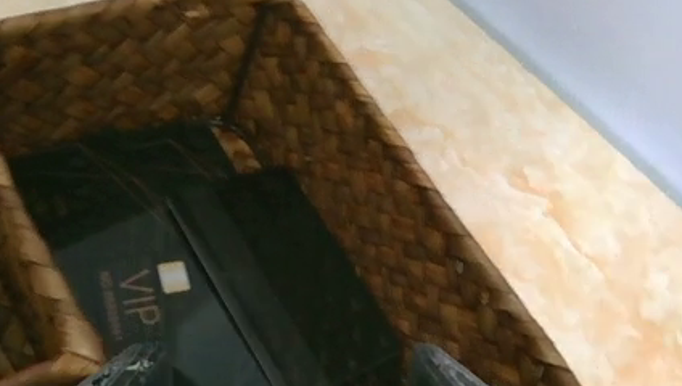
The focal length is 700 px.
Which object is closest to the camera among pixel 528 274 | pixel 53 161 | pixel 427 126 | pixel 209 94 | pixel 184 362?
pixel 184 362

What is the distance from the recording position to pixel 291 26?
0.23m

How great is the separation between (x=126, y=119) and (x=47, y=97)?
0.04m

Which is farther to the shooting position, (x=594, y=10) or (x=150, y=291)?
(x=594, y=10)

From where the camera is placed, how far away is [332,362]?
0.751 ft

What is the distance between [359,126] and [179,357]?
9.2cm

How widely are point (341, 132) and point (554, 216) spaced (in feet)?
0.47

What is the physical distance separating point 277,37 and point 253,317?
0.09 metres

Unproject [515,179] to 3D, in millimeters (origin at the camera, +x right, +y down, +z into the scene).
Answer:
(82, -6, 337)

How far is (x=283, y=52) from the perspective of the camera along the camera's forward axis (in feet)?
0.79

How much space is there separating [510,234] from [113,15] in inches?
7.66

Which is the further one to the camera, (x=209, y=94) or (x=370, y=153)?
(x=209, y=94)

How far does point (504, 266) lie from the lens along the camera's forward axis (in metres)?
0.31

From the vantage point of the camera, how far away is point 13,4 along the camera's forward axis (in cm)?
28.8

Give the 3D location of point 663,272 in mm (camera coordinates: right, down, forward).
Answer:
(154, 39, 338)

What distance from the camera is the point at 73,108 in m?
0.23

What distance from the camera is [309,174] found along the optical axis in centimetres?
26.1

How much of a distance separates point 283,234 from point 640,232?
0.19 metres

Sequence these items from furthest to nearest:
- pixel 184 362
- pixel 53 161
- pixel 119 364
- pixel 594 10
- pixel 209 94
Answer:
pixel 594 10
pixel 209 94
pixel 53 161
pixel 184 362
pixel 119 364

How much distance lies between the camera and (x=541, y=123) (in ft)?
1.20

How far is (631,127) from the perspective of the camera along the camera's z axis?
38.4 cm

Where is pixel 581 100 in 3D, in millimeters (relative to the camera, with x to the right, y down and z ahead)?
(130, -49, 391)
